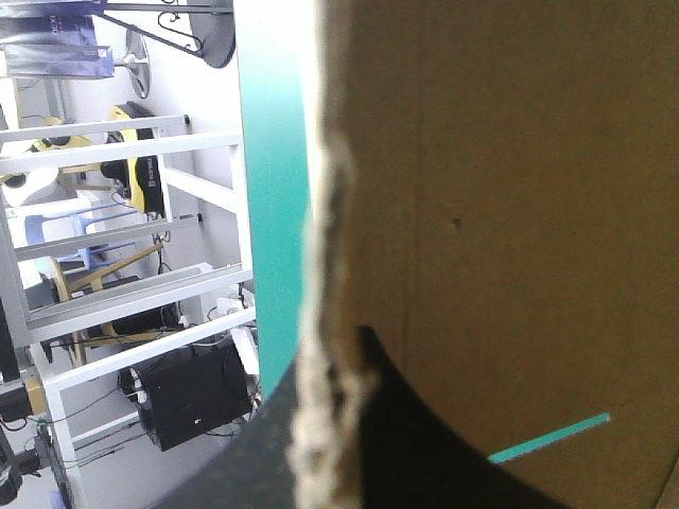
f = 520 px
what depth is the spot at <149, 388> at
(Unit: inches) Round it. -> Around 86 inches.
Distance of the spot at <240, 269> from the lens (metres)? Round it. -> 2.46 metres.
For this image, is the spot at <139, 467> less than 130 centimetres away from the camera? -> Nope.
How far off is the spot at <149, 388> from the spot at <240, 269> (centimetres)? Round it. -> Just about 63 centimetres.
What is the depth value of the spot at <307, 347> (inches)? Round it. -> About 4 inches.
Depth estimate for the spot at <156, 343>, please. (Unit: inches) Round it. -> Its depth is about 86 inches.
